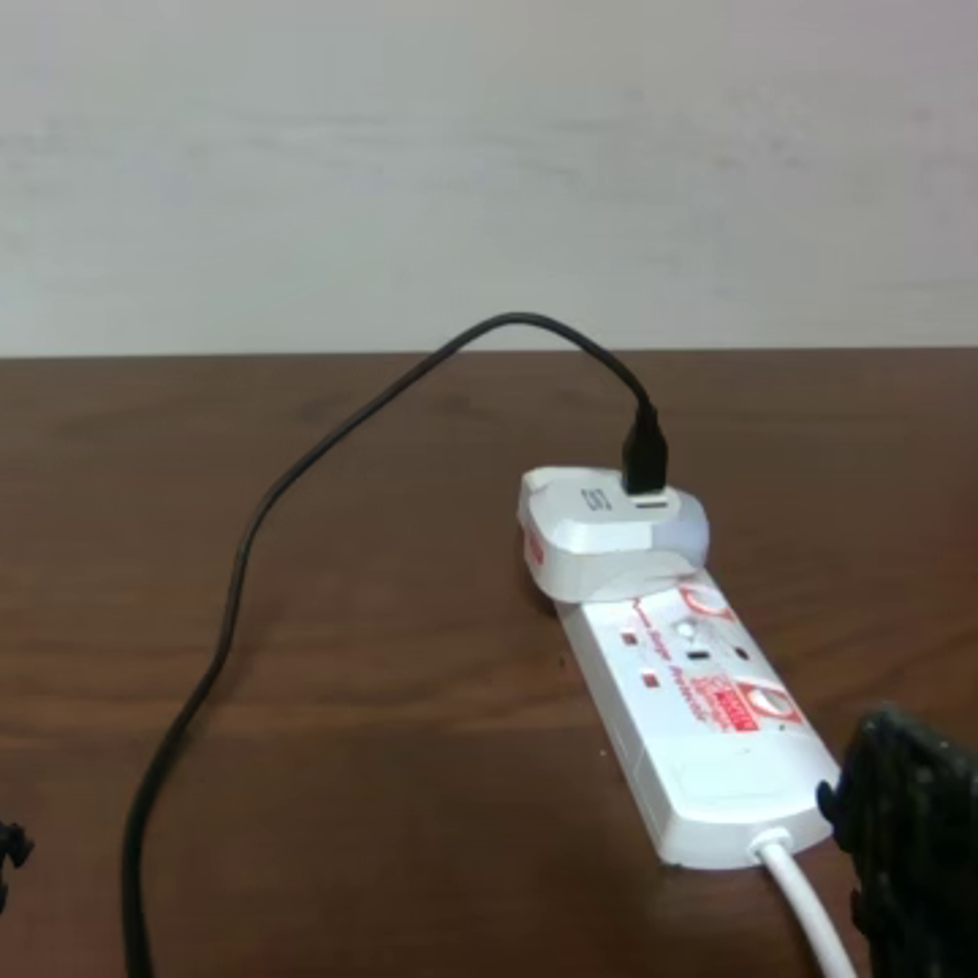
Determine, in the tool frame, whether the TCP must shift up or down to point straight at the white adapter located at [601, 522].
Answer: down
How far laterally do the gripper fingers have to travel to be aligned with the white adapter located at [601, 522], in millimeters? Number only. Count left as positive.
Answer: -86
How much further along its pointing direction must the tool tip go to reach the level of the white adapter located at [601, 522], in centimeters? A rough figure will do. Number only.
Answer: 23
